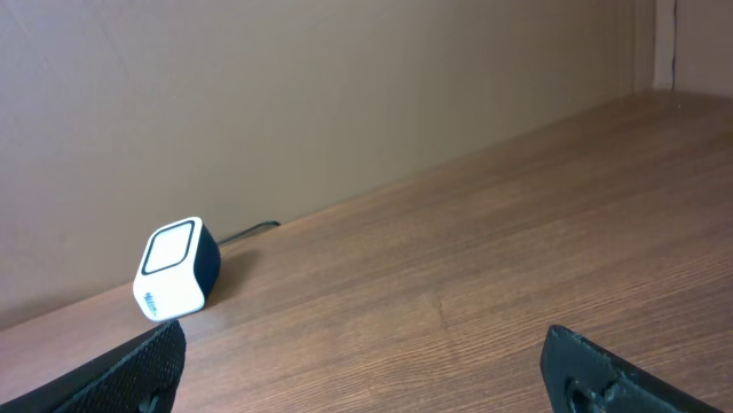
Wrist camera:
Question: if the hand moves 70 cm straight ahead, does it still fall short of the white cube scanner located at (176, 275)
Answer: No

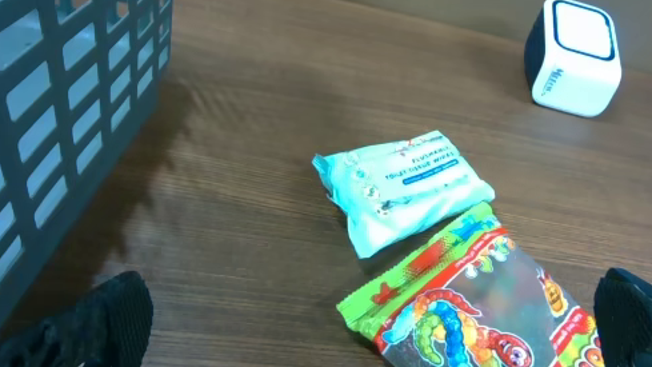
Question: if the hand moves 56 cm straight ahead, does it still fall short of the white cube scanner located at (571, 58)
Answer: No

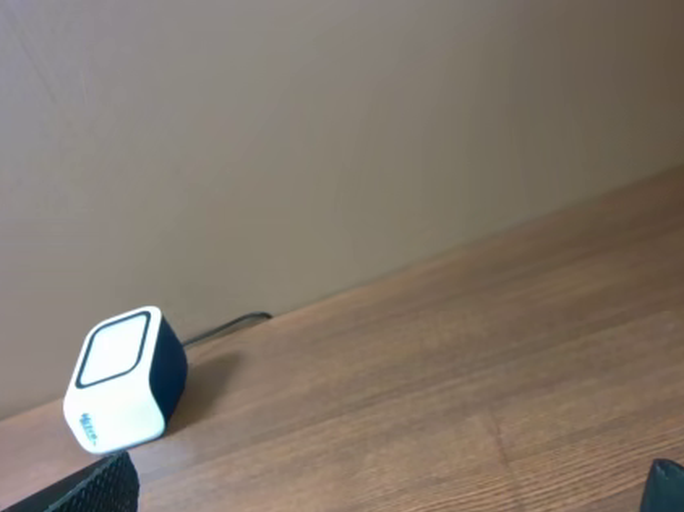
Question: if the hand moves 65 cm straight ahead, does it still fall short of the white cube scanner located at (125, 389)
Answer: No

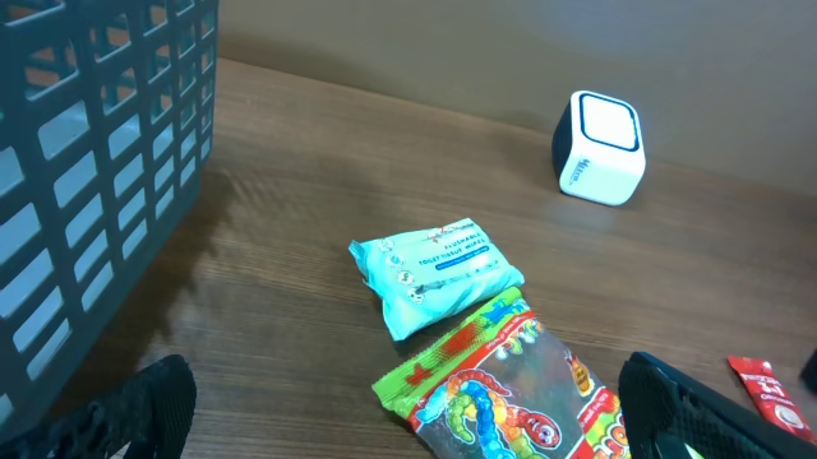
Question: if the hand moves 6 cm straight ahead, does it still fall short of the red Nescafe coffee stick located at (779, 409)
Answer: Yes

